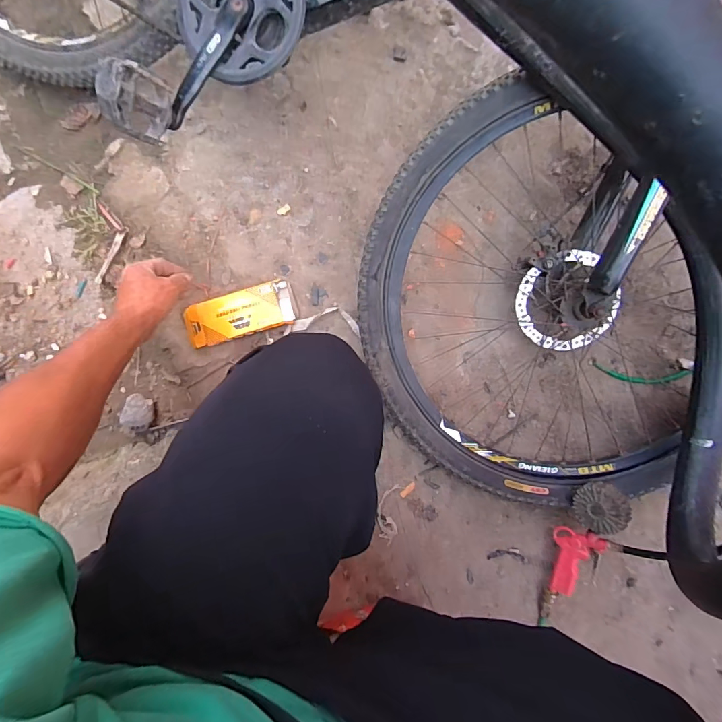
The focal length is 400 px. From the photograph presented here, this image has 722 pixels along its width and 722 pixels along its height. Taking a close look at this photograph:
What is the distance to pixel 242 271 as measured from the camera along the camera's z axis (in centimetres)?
70.8

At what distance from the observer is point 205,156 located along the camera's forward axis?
71.6 cm

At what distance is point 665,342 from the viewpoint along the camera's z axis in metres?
0.684

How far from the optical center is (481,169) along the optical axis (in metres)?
0.700

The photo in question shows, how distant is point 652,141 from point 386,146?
24.36 inches

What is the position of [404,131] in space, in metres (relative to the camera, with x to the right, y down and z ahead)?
(0.077, -0.406, 0.715)

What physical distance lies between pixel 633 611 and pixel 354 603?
47.6 cm

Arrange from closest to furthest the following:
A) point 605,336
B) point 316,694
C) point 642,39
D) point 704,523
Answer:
point 642,39 < point 316,694 < point 704,523 < point 605,336

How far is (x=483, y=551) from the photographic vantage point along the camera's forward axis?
2.296 feet

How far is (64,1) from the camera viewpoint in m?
0.765

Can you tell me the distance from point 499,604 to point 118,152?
104.0cm

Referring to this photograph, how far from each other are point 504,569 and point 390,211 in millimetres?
620

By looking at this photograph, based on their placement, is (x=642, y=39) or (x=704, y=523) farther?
(x=704, y=523)

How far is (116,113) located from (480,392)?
2.105 feet

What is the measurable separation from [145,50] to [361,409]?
27.72 inches

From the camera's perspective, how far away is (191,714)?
0.230 metres

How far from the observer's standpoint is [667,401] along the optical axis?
67.2cm

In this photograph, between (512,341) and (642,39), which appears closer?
(642,39)

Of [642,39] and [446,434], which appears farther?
[446,434]

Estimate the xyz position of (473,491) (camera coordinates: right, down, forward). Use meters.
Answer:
(0.194, 0.225, 0.694)

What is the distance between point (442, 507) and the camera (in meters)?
0.698

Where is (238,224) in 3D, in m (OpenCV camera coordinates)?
(-0.215, -0.240, 0.711)

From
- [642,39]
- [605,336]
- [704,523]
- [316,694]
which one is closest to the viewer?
[642,39]
